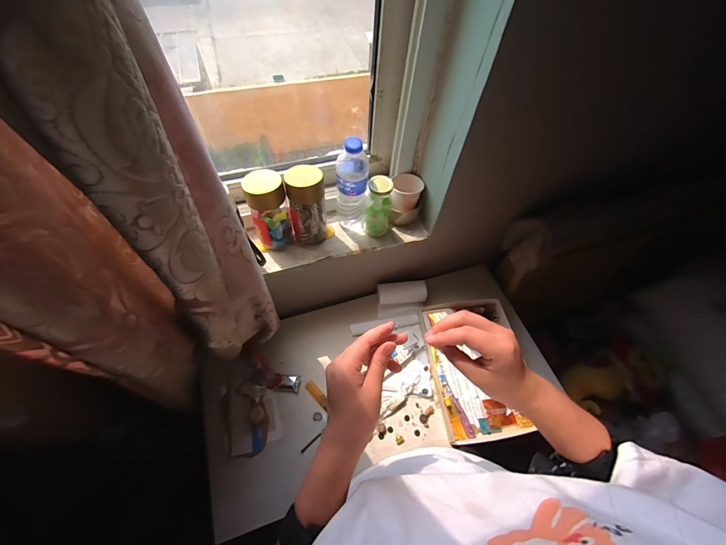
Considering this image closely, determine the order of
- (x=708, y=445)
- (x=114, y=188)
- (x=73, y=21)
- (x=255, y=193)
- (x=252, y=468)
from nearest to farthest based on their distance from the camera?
(x=73, y=21) → (x=114, y=188) → (x=255, y=193) → (x=252, y=468) → (x=708, y=445)

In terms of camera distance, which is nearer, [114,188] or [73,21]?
[73,21]

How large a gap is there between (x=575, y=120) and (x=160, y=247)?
3.376 ft

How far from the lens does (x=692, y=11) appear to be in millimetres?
519

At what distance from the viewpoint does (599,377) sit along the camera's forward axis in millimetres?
995

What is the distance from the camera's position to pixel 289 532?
0.30 meters

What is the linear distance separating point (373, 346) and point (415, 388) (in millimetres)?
431

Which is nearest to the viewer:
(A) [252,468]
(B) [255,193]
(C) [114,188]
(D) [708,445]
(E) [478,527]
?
(C) [114,188]

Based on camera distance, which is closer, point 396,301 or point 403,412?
point 403,412

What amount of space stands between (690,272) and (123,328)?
1261 mm

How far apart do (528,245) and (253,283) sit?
2.024ft

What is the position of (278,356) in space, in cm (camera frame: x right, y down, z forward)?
(-19.9, 19.7, 75.3)

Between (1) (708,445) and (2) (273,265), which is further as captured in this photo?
(1) (708,445)

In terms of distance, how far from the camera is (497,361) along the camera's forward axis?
1.051ft

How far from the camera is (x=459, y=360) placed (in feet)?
1.14

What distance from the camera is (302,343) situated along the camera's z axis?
790 mm

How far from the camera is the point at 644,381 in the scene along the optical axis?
0.94 meters

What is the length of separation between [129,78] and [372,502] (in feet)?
1.27

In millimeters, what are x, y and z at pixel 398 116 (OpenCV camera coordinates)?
(70, -307, 625)

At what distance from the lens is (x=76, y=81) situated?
0.578ft

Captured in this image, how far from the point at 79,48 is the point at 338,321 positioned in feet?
2.35

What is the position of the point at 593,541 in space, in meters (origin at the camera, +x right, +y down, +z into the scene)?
(0.149, 0.173, 0.206)

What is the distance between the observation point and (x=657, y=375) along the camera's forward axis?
0.93m
